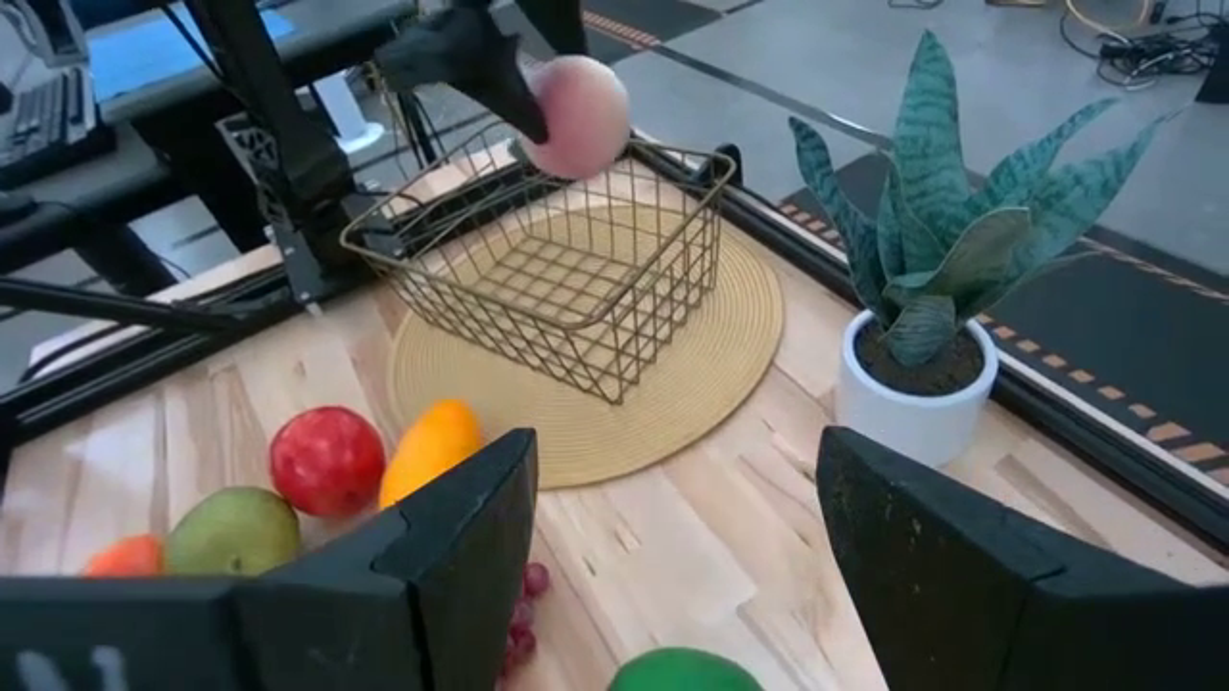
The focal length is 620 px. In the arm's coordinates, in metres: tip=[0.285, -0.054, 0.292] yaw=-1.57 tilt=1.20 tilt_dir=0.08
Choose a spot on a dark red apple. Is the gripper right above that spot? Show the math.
Dark red apple: at (327, 450)
Going straight down, the gripper lands: below the picture
Error right in the picture ≈ -0.275 m
Error up in the picture ≈ 0.213 m
Picture right, in the arm's axes = (cos(yaw), sin(yaw)) = (cos(-1.57), sin(-1.57)) = (0.001, -1.000)
Picture up, in the arm's axes = (-sin(yaw), cos(yaw)) = (1.000, 0.001)
Move = error right × picture right + error up × picture up = -0.275 × (0.001, -1.000) + 0.213 × (1.000, 0.001) = (0.213, 0.275) m
Target = tip + move = (0.285, -0.054) + (0.213, 0.275) = (0.498, 0.221) m
Distance to move = √(0.213² + 0.275²) = 0.348 m
Lined up (within 0.02 m)? 0.348 ≥ 0.02, so no
